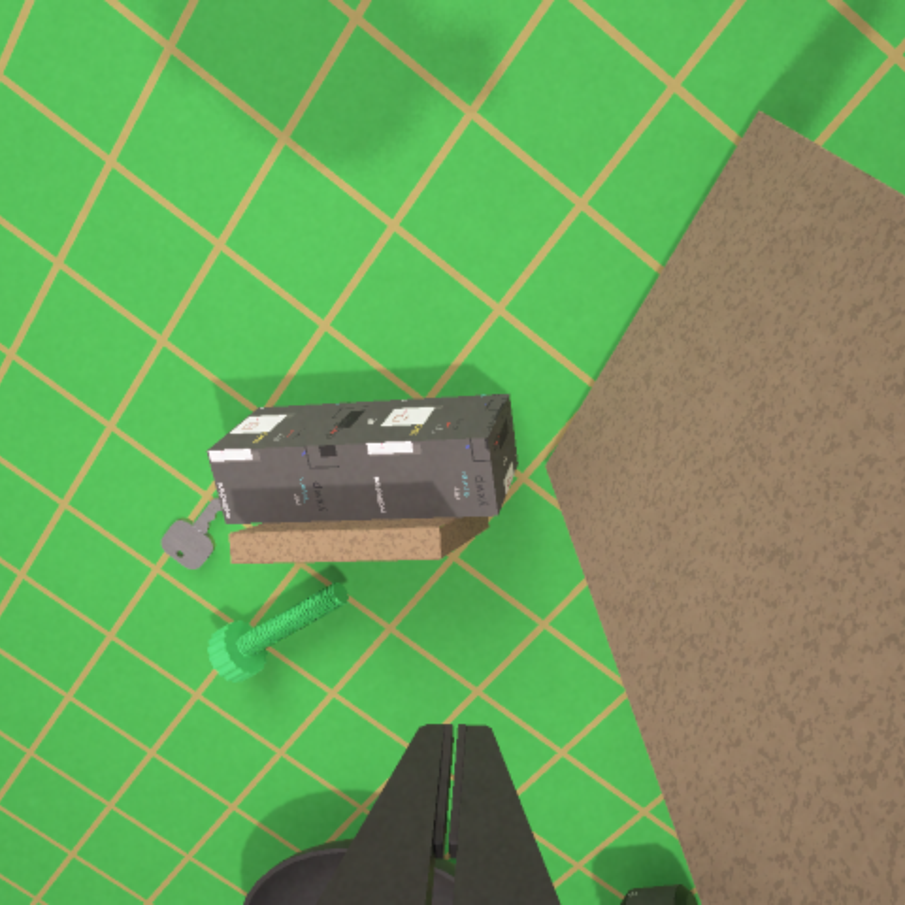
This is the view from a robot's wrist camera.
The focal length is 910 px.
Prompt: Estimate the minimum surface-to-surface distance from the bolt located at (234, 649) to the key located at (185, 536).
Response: About 3.2 centimeters

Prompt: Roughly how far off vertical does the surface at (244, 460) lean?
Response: About 90°

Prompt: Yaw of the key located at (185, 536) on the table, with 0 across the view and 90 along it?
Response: About 52°

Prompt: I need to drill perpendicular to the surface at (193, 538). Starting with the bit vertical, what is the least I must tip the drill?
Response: About 1°

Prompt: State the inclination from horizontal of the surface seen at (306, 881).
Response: About 33°

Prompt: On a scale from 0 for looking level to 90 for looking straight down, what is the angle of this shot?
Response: About 63°

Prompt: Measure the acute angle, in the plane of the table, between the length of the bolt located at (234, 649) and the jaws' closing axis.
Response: About 35°

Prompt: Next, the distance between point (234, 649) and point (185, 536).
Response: About 6.1 centimeters

